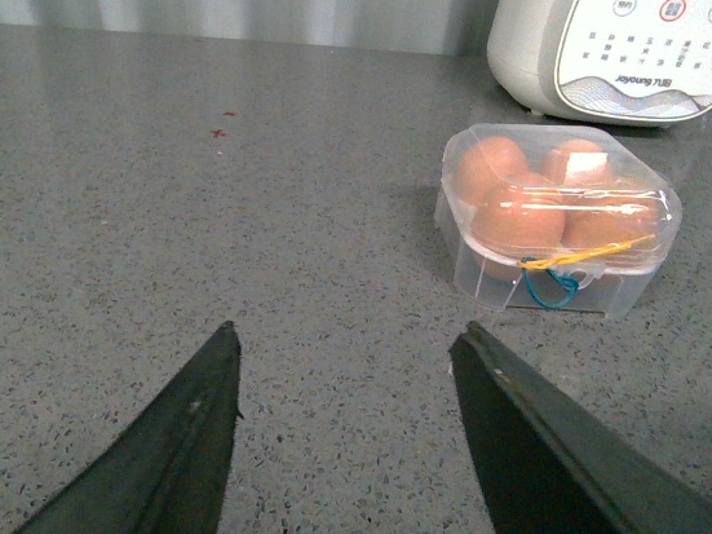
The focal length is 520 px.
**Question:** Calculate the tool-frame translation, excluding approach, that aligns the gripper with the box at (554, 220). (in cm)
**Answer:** You'd move 11.3 cm right and 4.7 cm down.

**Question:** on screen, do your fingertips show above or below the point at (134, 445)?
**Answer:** In the photo, the fingertips are above the point at (134, 445).

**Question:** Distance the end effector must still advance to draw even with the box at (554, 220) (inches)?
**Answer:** Roughly 5.3 in ahead of the tips.

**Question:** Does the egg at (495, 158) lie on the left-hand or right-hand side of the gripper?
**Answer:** Easy: right.

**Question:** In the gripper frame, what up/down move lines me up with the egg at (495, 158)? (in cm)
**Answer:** Move 3.7 cm down.

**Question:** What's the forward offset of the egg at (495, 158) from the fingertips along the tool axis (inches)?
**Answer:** Roughly 7.3 in ahead of the tips.

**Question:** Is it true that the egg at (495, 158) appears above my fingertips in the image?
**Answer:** Yes.

